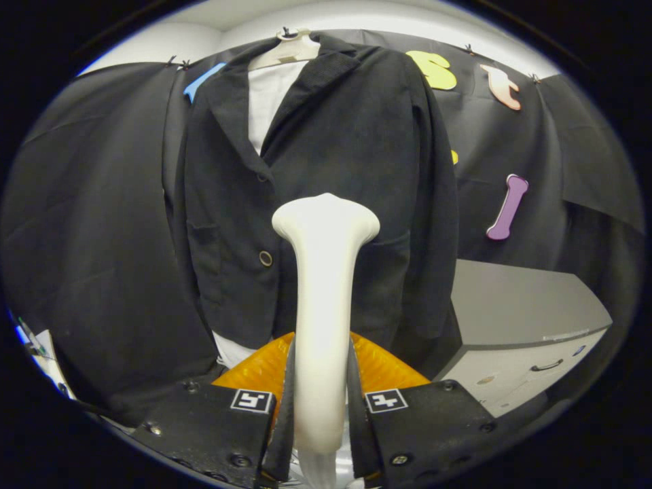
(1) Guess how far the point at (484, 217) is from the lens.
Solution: 24.3 inches
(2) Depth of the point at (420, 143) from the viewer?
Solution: 9.4 inches
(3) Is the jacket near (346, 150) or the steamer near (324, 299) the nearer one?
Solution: the steamer
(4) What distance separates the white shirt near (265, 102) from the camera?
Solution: 9.8 inches
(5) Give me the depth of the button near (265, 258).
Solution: 11.2 inches
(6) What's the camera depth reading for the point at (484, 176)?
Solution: 22.1 inches
